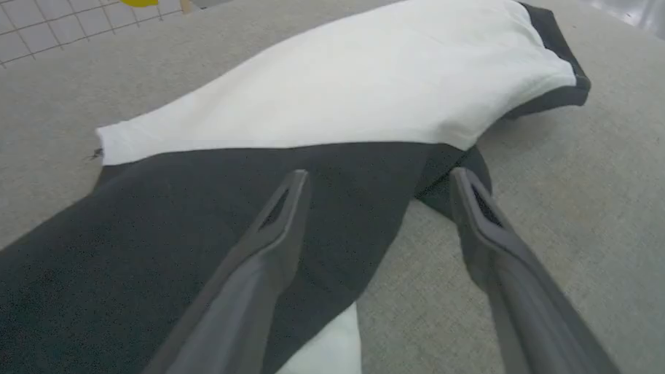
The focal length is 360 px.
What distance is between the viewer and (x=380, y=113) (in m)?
0.22

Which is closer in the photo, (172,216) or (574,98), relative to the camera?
(172,216)

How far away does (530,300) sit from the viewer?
0.218 ft

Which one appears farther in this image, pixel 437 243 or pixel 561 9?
pixel 561 9

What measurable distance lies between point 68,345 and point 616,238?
271mm

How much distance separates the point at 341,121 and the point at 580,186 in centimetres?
15.9

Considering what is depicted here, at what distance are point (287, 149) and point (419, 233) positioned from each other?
0.289 feet

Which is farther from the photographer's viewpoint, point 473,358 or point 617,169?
point 617,169

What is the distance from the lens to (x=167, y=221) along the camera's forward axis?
181mm

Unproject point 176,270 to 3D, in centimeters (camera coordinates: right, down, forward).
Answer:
(-6.9, 3.7, 17.1)

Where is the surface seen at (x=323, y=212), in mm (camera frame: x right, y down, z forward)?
(-5, 13, 189)

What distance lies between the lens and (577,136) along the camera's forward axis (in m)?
0.25

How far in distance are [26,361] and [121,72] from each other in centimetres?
20.6

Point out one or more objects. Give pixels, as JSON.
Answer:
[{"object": "garment", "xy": [368, 74]}]

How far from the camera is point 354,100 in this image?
0.732 ft

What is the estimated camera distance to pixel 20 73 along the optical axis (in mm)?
277

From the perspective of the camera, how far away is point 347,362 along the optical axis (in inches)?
6.09

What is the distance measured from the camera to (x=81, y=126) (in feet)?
0.79
